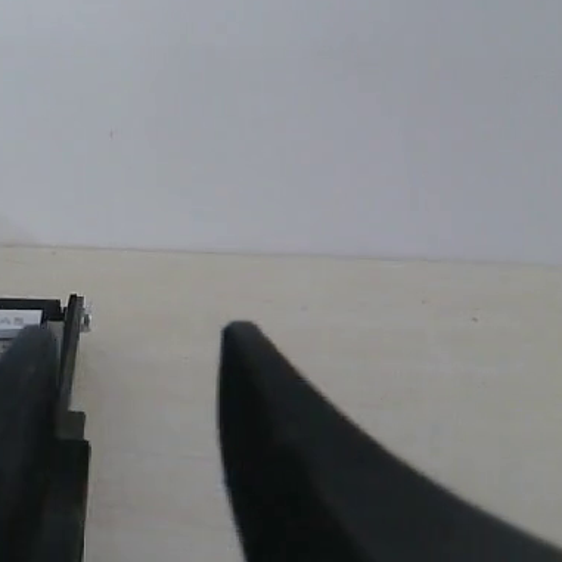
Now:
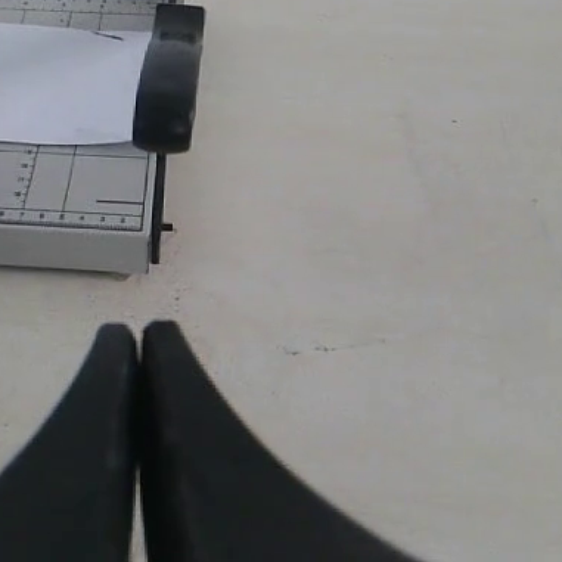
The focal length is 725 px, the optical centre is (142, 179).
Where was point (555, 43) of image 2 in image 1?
[474, 373]
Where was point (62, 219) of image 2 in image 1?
out of view
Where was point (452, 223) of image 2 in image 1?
out of view
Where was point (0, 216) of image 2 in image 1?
out of view
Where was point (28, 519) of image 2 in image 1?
on the gripper
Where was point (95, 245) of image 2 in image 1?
out of view
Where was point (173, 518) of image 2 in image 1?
on the gripper
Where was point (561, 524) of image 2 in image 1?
out of view
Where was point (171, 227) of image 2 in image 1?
out of view
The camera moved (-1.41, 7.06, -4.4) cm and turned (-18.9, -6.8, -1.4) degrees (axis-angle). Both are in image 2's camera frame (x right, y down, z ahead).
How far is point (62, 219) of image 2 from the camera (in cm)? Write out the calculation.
Match in image 1: out of view, so can't triangulate
Depth by eye ≈ 35.8 cm
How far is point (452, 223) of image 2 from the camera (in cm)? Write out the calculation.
Match in image 1: out of view, so can't triangulate
Depth by eye ≈ 40.4 cm
